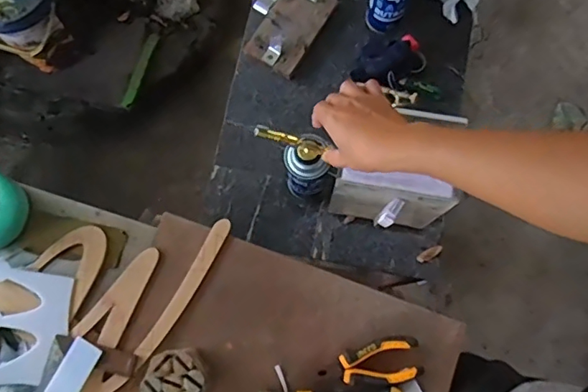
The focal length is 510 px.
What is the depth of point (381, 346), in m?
0.620
